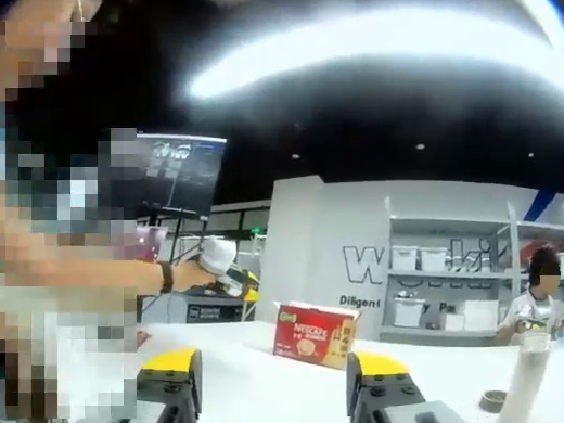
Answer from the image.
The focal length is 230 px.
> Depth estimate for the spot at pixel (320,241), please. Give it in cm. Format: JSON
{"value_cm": 310.1}
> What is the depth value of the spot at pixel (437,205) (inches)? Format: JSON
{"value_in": 98.9}
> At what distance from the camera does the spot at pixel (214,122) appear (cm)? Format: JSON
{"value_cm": 255.1}
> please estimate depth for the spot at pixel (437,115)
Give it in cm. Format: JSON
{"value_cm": 177.6}
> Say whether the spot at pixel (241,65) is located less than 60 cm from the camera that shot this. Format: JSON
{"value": false}
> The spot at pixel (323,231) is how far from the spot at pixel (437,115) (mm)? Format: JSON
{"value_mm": 2114}
